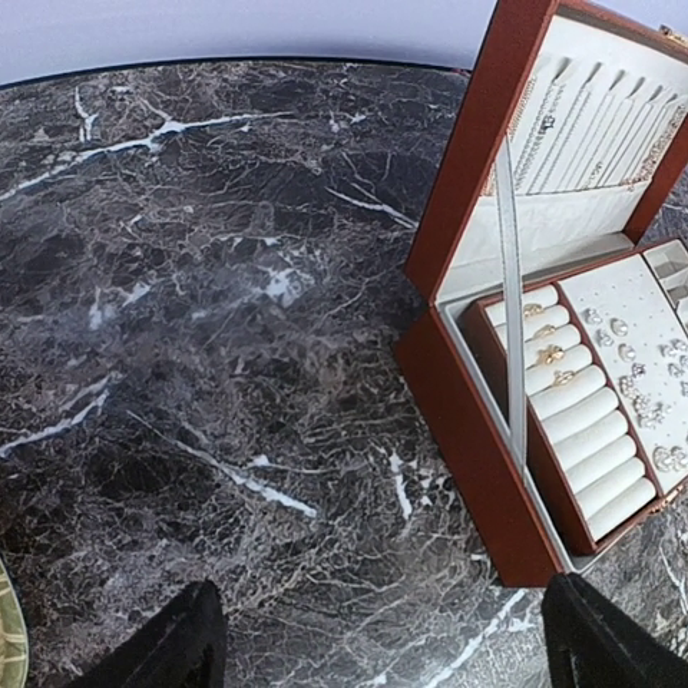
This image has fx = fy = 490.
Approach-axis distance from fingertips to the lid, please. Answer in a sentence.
The forward offset of the lid from the gripper's fingertips along the gripper's axis is 21.0 cm.
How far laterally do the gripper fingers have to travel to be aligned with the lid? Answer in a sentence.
The arm's lateral step to align the jaws with the lid is 12.8 cm right.
